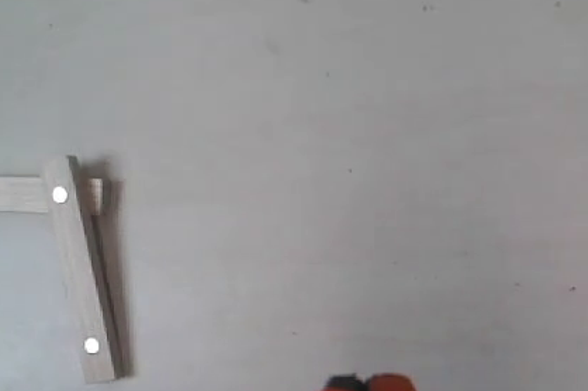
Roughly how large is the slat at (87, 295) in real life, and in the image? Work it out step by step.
True size ≈ 10.8 cm
Endpoints: (58, 159), (106, 379)
Apparent size = √((106 - 58)² + (379 - 159)²) = 225 px
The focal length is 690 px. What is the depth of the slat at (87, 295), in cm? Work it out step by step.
Distance from the camera = focal length · true size / apparent size = 690 · 10.8 / 225 = 33.1 cm
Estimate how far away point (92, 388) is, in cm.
34.2
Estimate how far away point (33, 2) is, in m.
0.362
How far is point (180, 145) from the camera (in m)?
0.334
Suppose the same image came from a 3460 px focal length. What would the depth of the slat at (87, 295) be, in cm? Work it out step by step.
Distance from the camera = focal length · true size / apparent size = 3460 · 10.8 / 225 = 166.1 cm
